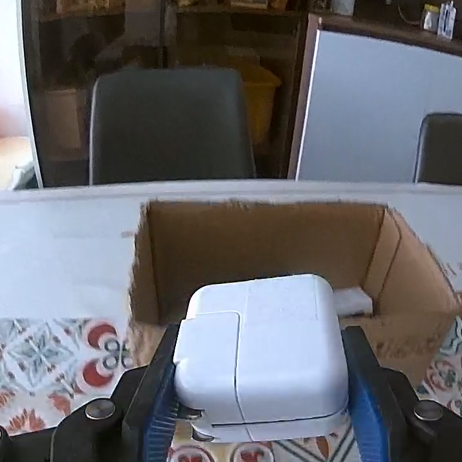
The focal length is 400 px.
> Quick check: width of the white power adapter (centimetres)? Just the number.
4.0
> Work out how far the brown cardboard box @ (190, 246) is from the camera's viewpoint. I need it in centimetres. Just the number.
36.3
